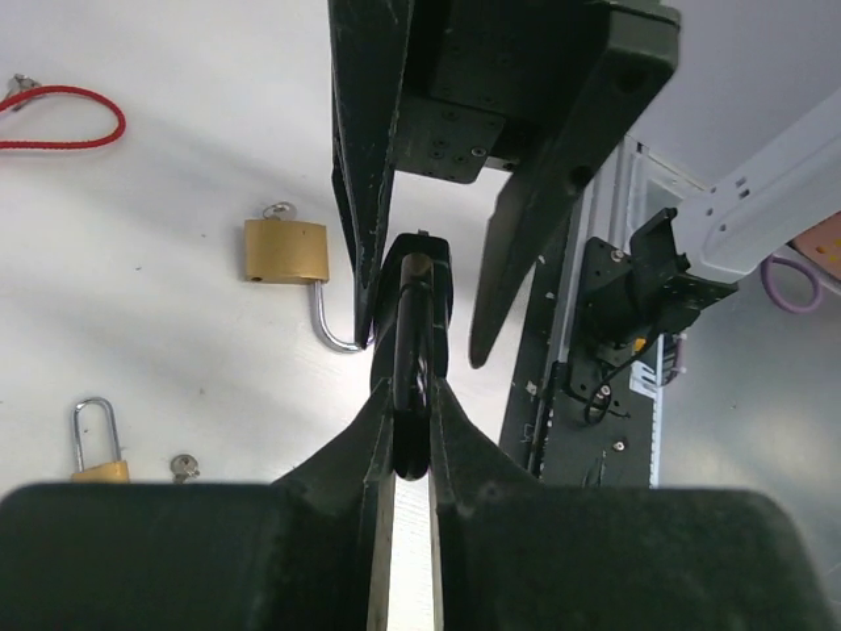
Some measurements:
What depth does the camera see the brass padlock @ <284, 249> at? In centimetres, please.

around 41.3cm

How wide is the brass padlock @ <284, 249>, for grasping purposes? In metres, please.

around 0.064m

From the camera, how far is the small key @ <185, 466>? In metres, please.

around 0.340m

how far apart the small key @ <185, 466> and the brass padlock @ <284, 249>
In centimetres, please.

around 17.8cm

